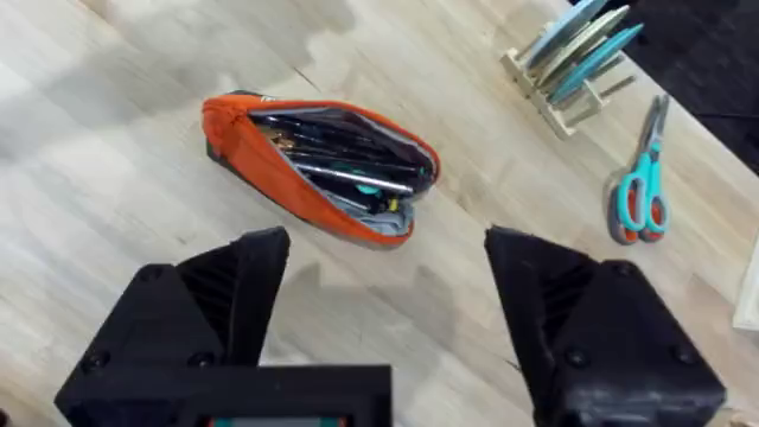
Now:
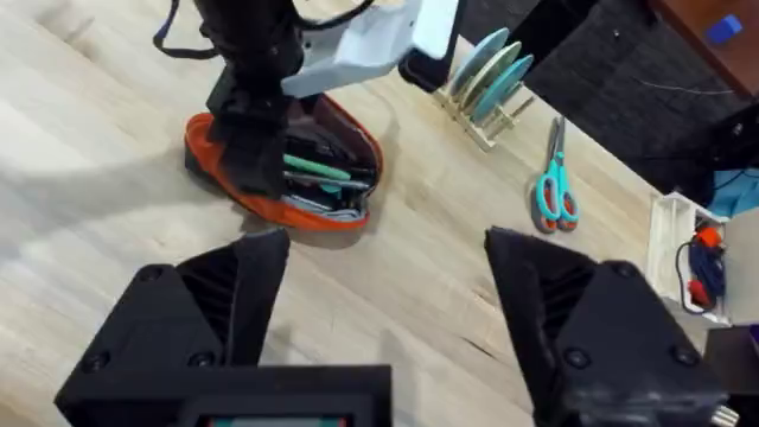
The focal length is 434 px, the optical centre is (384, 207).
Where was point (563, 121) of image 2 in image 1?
[667, 100]
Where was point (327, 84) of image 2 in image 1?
moved
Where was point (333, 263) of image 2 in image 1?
[367, 270]
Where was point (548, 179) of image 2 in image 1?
[636, 179]
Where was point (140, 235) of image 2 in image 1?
[158, 230]
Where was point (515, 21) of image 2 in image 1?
out of view
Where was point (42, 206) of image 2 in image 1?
[56, 194]
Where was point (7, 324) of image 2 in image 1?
[25, 320]
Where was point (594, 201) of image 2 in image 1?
[690, 205]
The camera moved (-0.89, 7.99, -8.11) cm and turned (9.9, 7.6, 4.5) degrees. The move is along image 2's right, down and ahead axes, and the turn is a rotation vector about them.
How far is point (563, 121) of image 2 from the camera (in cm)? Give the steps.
Match in image 1: (667, 100)
Lens distortion: small
Corrected for the turn = (667, 100) rotated by (-9.9, -7.6, -4.5) degrees = (579, 164)
Shift in y = 164 - 121 = 43 px
Pixels from centre = 164 - 207 = -43 px
Depth = (focal length * move down - pixels from centre * move ahead) / shift = (434 * 7.99 - (-43) * (-8.11)) / 43 = (3467.66 - 348.73) / 43 = 3118.93 / 43 = 72.5 cm
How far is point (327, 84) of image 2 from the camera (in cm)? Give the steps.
Match in image 1: it moved, so can't triangulate
Estimated depth: about 30.7 cm
